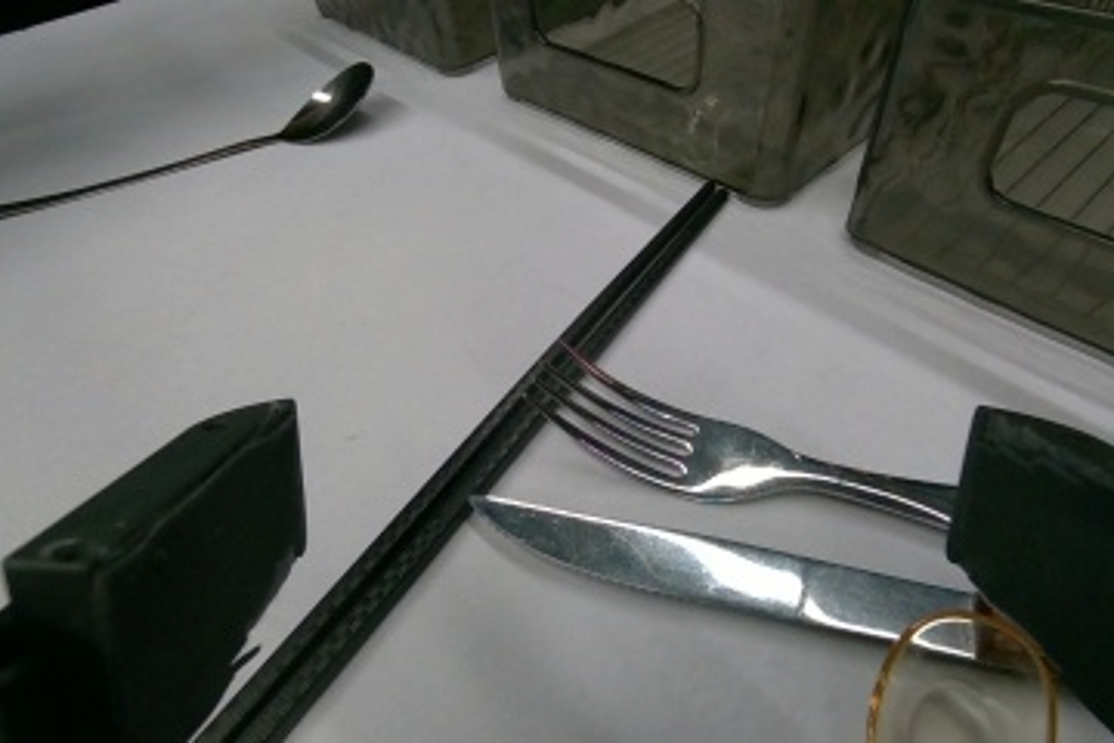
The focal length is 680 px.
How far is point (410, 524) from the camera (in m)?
0.159
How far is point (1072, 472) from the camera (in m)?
0.067
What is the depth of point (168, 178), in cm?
29.1
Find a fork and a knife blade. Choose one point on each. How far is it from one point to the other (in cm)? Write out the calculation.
Fork: pixel (703, 456), depth ≈ 16.4 cm
Knife blade: pixel (685, 564), depth ≈ 14.5 cm
Difference in the image plane ≈ 2.3 cm
Depth difference = 16.4 − 14.5 = 1.9 cm
Total distance = √(difference in the image plane² + depth difference²) = √(2.3² + 1.9²) = 3.0 cm
